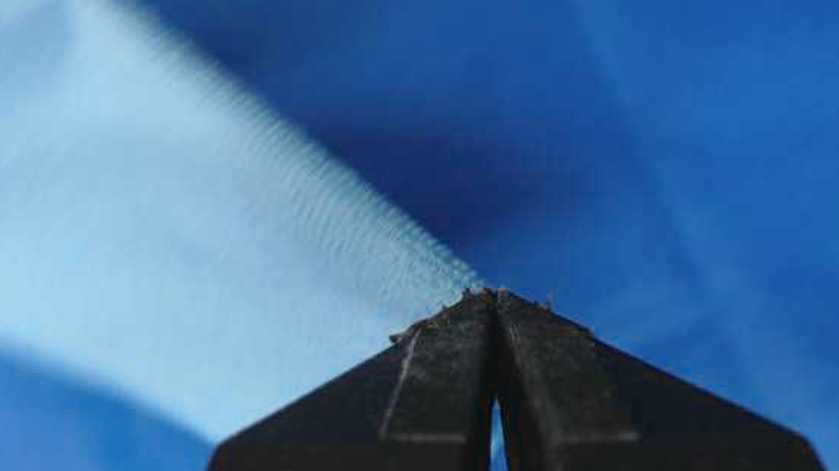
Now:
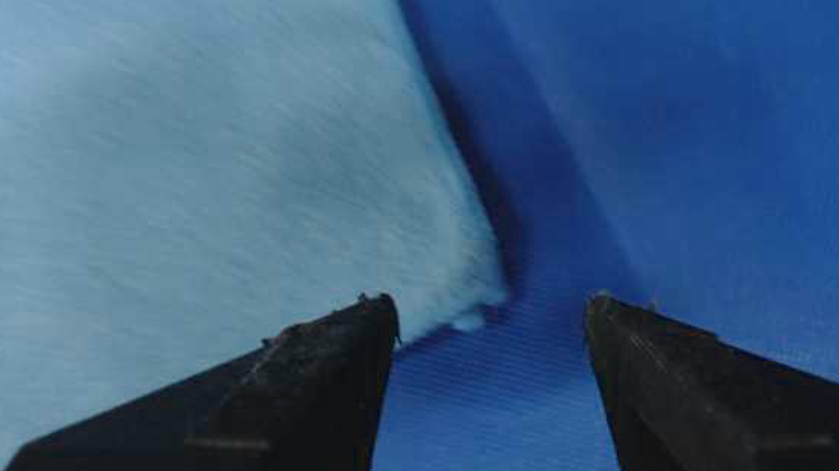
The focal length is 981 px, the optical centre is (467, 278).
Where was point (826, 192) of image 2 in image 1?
out of view
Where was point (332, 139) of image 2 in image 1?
hidden
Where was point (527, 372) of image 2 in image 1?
out of view
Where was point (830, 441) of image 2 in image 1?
on the gripper
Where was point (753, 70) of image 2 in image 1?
out of view
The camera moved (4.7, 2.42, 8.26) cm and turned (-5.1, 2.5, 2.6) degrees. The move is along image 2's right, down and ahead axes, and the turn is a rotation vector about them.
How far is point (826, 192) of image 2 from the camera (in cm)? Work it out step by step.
In image 1: out of view, so can't triangulate
Depth by eye: about 21.8 cm
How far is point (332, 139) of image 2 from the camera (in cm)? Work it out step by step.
In image 1: hidden, so can't triangulate
Depth by eye: about 21.3 cm
